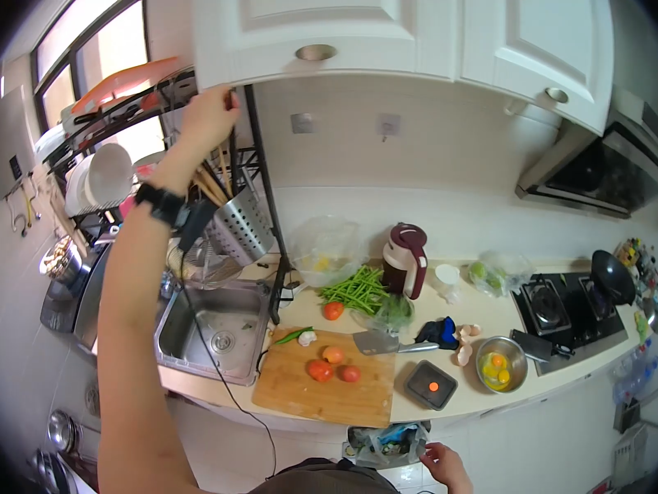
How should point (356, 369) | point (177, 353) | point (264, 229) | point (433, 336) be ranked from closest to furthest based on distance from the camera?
point (264, 229), point (356, 369), point (433, 336), point (177, 353)

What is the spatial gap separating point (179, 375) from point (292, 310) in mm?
470

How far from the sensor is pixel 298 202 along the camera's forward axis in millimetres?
889

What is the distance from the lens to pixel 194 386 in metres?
0.662

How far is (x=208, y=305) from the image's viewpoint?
3.262ft

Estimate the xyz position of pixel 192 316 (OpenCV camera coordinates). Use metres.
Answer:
(-0.607, 0.304, 0.973)

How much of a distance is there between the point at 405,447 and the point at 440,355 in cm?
35.0

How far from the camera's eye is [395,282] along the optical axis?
0.808 m

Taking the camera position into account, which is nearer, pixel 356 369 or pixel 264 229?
pixel 264 229

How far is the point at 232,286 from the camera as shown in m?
0.961

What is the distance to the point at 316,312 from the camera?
2.687 ft

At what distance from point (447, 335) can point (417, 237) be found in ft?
1.080

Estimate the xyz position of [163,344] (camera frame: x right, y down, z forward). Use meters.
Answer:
(-0.695, 0.399, 0.832)

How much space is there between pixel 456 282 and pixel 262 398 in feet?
2.517

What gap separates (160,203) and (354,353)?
63.6 centimetres

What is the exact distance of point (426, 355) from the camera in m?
0.664

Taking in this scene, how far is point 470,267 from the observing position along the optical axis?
2.793 ft

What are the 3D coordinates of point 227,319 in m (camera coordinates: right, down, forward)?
(-0.445, 0.313, 1.010)

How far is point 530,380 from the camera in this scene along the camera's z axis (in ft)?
1.791

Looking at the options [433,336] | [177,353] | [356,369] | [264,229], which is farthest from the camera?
[177,353]

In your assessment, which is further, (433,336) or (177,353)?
(177,353)

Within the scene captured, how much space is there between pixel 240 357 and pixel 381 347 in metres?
0.514

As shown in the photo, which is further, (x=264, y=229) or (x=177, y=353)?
(x=177, y=353)
